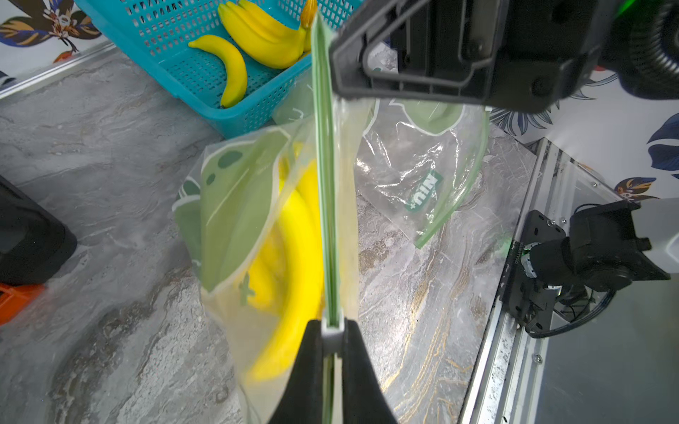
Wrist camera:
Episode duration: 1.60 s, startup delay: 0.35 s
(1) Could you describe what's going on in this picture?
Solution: A robot gripper holds the edge of a clear zip bag with yellow bananas inside, over a grey marbled surface with a blue basket of more bananas and another robot arm nearby.
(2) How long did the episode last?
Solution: 1.60 s
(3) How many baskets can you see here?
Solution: There is one basket.
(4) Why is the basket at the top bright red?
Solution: It isn't red; it's blue.
(5) For the fingers to point straight at the point seen at (332,334), how much horizontal and vertical travel is needed? A rough figure will do.
Solution: 0.00 meters left and 0.01 meters up, roughly.
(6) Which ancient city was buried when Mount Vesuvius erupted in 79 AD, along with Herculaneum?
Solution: Pompeii
